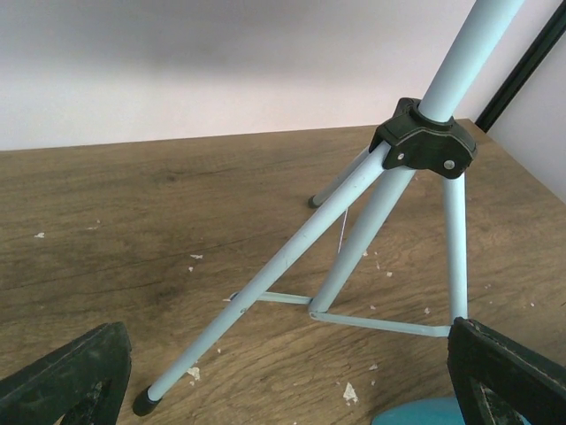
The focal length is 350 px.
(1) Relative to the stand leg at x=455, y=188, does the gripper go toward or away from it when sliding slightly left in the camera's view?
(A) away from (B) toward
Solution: (A) away from
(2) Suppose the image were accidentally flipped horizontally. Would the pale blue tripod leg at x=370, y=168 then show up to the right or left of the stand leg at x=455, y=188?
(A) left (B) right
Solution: (B) right
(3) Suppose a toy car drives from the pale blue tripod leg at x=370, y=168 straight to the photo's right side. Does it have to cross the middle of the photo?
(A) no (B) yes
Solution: (A) no
